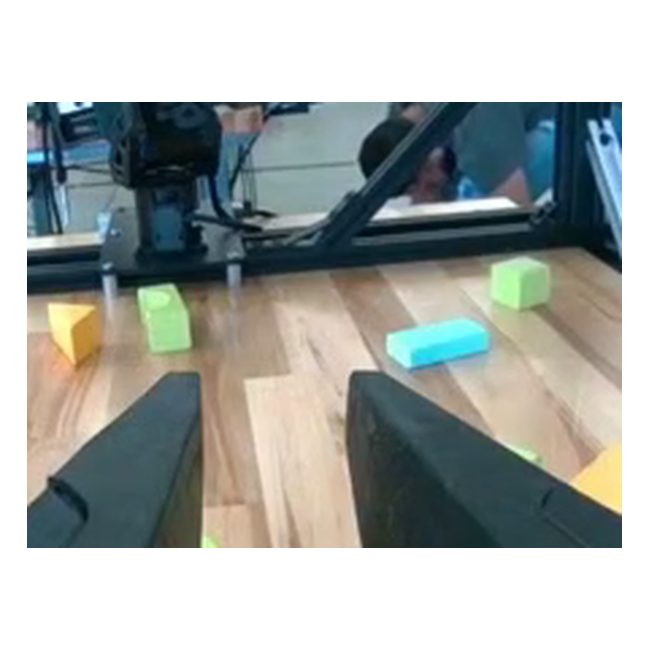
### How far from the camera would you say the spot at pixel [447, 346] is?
23.8 inches.

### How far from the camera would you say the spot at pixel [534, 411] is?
21.1 inches.

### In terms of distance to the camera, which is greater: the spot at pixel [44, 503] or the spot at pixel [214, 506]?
The spot at pixel [214, 506].

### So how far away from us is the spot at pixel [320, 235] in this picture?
30.8 inches.

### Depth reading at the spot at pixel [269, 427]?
20.5 inches.

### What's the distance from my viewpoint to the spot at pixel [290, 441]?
20.0 inches.

